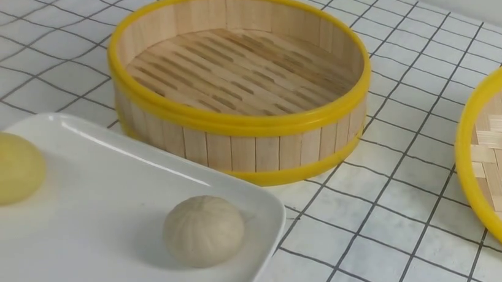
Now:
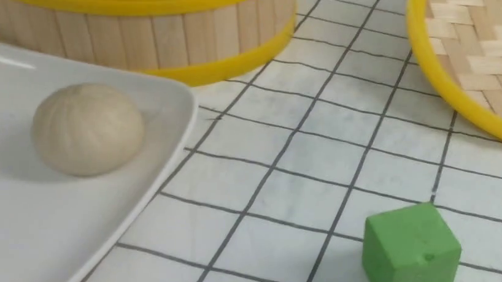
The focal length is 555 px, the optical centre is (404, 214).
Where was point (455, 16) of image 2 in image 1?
[496, 142]
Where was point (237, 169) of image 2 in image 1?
[309, 267]
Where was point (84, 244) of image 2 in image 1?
out of view
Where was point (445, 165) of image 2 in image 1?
[472, 278]
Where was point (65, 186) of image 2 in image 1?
[182, 275]
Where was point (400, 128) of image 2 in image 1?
[440, 238]
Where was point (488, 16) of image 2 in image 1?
out of view
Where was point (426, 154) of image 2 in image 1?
[459, 266]
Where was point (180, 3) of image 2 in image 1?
[280, 129]
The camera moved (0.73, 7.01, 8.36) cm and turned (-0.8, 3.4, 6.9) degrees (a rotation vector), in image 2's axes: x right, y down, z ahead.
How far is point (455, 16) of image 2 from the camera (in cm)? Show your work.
In image 1: (496, 142)
Lens distortion: small
With the camera's turn undone = (496, 142) rotated by (0.8, -3.4, -6.9) degrees = (453, 126)
Parallax in y = 126 − 16 = 110 px
Pixels from centre = 126 − 214 = -88 px
Depth = (focal length × move down − pixels from centre × move ahead) ÷ parallax = (555 × 7.01 − (-88) × 8.36) ÷ 110 = (3890.55 − (-735.68)) ÷ 110 = 4626.23 ÷ 110 = 42.1 cm
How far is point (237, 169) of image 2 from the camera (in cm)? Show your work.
In image 1: (309, 267)
Lens distortion: small
With the camera's turn undone = (309, 267) rotated by (0.8, -3.4, -6.9) degrees = (282, 273)
Parallax in y = 273 − 169 = 104 px
Pixels from centre = 273 − 214 = 59 px
Depth = (focal length × move down − pixels from centre × move ahead) ÷ parallax = (555 × 7.01 − 59 × 8.36) ÷ 104 = (3890.55 − 493.24) ÷ 104 = 3397.31 ÷ 104 = 32.7 cm
